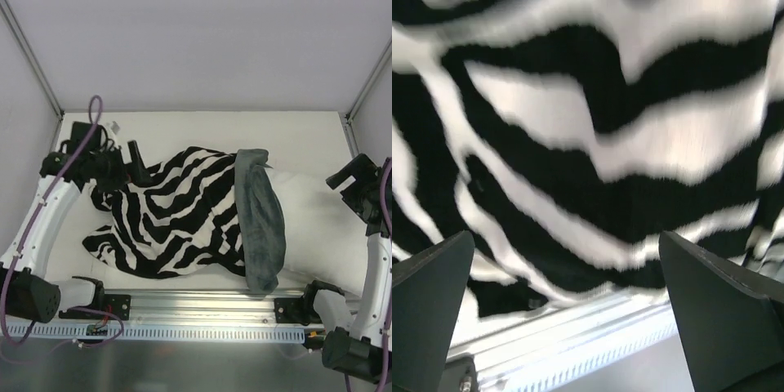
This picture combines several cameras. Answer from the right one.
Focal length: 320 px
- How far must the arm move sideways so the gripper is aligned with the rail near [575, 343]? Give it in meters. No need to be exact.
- right by 0.02 meters
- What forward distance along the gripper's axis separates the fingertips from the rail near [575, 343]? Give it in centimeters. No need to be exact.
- 6 centimeters
